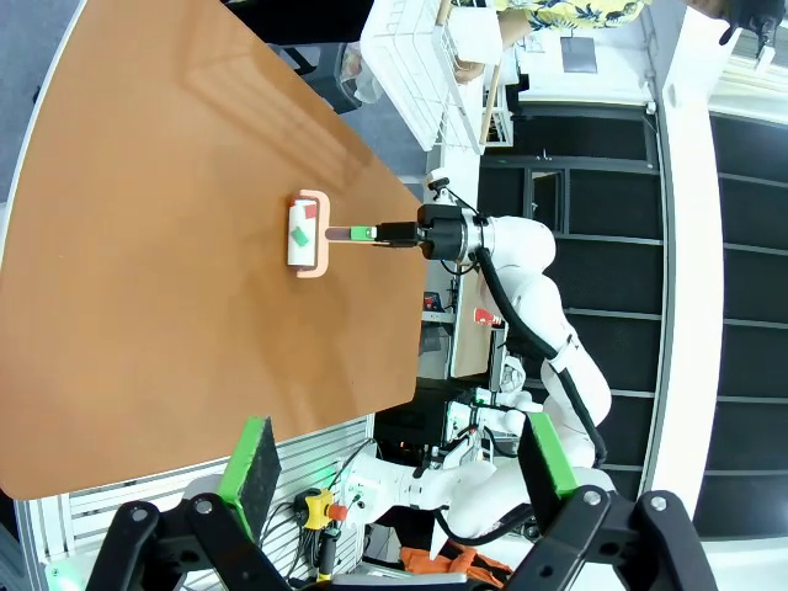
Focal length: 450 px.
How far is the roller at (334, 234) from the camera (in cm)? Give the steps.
Physical size ≈ 13.1 cm
Edge pixels: (289, 233), (375, 236)
Size in the image = √((375 - 289)² + (236 - 233)²) = 86 px
Depth = focal length · physical size / size in the image = 450 · 13.1 / 86 = 68.5 cm
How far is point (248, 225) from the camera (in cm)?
57.3
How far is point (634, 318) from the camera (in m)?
3.067
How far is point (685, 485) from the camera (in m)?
2.677
